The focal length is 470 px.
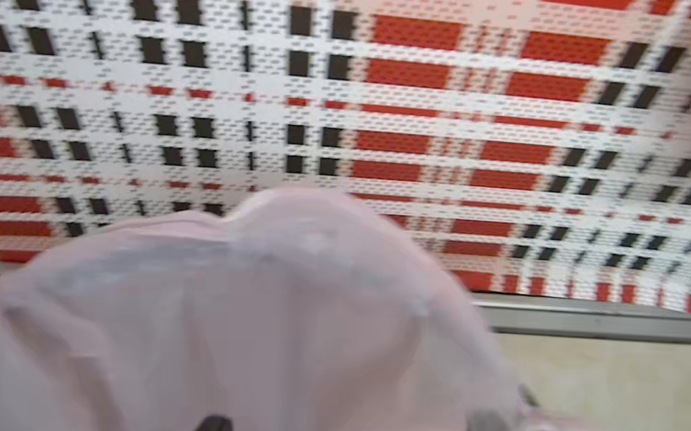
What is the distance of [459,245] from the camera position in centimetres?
51.2

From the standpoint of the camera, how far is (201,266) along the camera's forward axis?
184 millimetres

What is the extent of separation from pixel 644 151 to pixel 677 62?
0.09 meters

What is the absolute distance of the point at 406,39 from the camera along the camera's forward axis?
1.117ft

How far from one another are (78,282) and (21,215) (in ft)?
1.23

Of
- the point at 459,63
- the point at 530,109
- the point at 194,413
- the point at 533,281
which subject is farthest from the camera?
the point at 533,281

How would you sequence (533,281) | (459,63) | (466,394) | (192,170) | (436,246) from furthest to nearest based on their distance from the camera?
1. (533,281)
2. (436,246)
3. (192,170)
4. (459,63)
5. (466,394)

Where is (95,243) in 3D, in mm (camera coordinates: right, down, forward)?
(-88, 9, 167)

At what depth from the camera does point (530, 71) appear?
36.1cm

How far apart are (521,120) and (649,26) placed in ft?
0.36

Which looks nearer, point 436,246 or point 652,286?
point 436,246

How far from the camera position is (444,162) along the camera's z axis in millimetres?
430

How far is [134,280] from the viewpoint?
17.5 cm

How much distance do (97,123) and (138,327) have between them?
268mm

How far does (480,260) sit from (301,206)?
39.2 centimetres

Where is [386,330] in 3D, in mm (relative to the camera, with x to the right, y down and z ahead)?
(16, 41, 186)

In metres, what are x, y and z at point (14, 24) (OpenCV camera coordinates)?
(-0.237, -0.128, 0.325)

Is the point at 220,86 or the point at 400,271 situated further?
the point at 220,86

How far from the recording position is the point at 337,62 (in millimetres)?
354

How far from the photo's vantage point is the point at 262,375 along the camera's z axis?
233 millimetres

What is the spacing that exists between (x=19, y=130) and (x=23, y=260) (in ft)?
0.57

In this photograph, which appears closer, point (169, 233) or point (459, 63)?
point (169, 233)

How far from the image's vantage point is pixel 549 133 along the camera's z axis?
406mm
